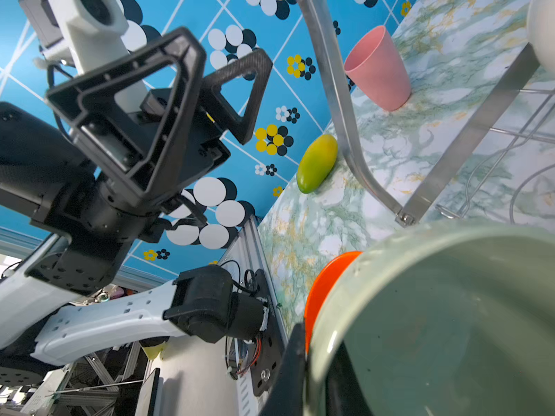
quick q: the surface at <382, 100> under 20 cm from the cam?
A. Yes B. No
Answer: B
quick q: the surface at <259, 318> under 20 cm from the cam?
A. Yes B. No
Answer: B
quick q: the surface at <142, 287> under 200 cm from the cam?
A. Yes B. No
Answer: A
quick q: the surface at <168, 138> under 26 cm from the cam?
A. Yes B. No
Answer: A
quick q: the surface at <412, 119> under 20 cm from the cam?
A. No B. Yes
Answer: A
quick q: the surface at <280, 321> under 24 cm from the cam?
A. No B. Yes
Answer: A
